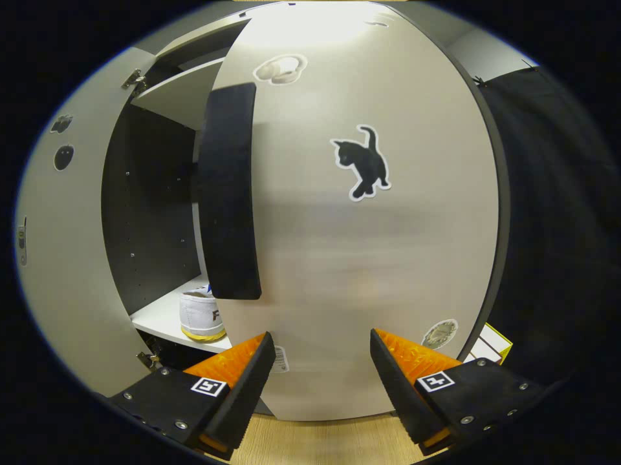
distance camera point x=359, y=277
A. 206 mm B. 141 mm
B
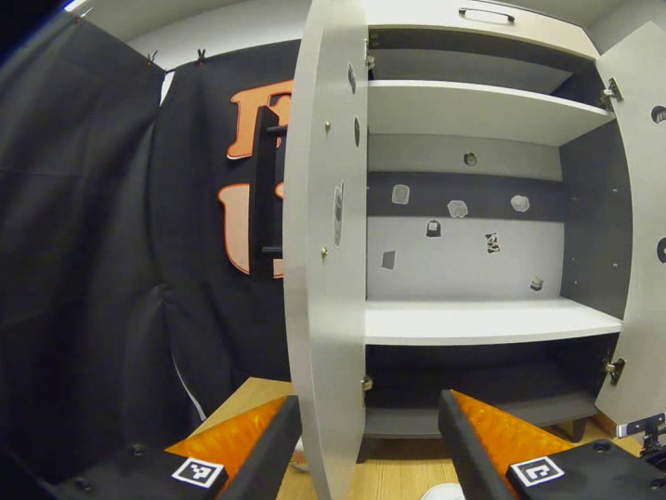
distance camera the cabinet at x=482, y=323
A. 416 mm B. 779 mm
A
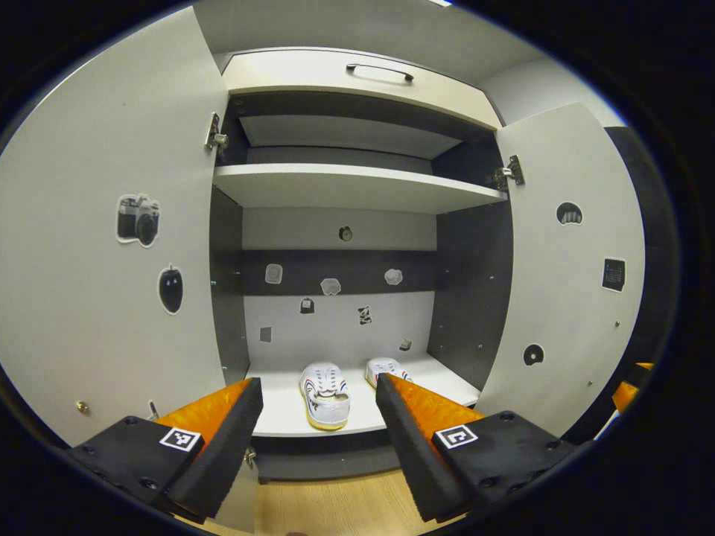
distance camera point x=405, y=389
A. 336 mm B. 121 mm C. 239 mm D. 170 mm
B
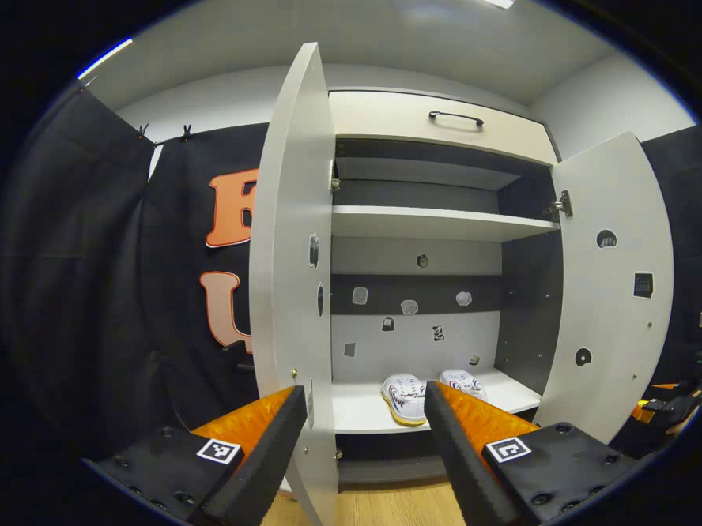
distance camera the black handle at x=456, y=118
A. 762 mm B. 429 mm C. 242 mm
B
